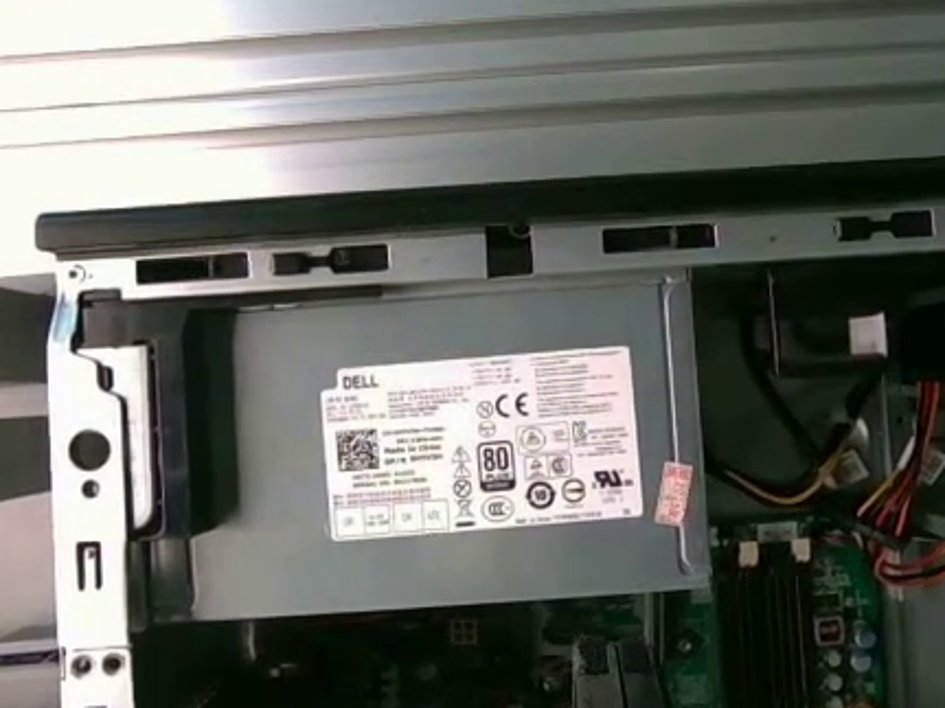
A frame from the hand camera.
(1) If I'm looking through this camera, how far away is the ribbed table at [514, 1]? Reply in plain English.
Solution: The ribbed table at [514, 1] sits 382 millimetres from the camera.
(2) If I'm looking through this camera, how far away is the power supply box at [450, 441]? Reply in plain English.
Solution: The power supply box at [450, 441] sits 215 millimetres from the camera.
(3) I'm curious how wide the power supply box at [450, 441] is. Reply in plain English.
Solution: A grasp on the power supply box at [450, 441] requires a jaw opening of about 76 millimetres.
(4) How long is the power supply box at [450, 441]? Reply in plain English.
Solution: Along its longest axis, the power supply box at [450, 441] measures 114 millimetres.
